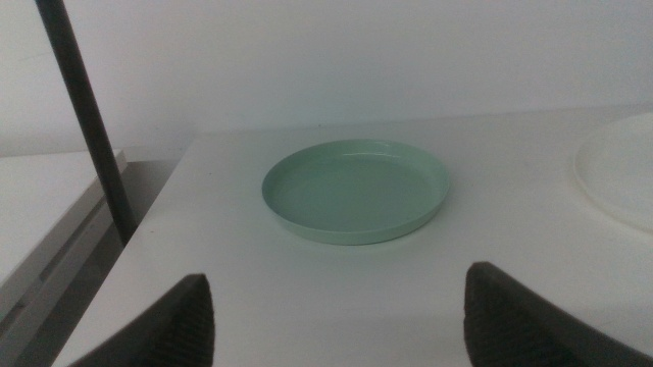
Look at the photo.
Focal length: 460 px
Operator: how far ahead along the gripper direction is the green bowl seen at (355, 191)
Report lengths in inches. Round it.
Robot: 14
Operator: Do I correct left or right to get aligned with the green bowl?
Robot: right
Operator: How much space is there between your fingertips and the dark pole (inches)? Round it.
Robot: 14
